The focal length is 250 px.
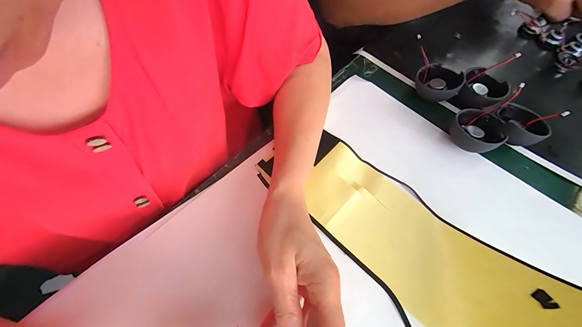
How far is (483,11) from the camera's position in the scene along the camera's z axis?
0.495 m

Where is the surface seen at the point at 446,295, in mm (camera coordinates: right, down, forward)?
(155, 132, 247)

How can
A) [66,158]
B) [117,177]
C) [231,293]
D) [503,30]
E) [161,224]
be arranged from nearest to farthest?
1. [66,158]
2. [117,177]
3. [231,293]
4. [161,224]
5. [503,30]

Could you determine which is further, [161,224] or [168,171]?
[161,224]

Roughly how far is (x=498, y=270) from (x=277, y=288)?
0.729 ft

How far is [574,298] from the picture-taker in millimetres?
212

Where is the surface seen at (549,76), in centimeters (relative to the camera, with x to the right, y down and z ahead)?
(44.9, -15.2, 43.0)

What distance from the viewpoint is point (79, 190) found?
0.716 ft

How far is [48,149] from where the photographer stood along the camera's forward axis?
0.177m

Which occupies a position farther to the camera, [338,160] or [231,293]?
[338,160]

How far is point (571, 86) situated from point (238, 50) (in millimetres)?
553

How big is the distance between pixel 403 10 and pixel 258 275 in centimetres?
44.1

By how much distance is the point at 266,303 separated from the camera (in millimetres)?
247

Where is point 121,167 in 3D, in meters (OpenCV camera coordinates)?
(-0.152, 0.004, 0.222)

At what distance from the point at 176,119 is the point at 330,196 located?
184mm

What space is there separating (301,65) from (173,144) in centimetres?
18.1

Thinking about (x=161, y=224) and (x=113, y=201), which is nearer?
(x=113, y=201)

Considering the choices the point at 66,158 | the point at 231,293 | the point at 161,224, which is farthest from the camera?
the point at 161,224

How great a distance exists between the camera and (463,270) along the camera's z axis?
0.253 m

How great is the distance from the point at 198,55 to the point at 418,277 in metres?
0.309

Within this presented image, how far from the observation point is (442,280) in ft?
0.831

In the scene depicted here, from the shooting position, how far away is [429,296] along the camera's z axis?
251mm

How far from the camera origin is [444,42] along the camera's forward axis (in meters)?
0.445
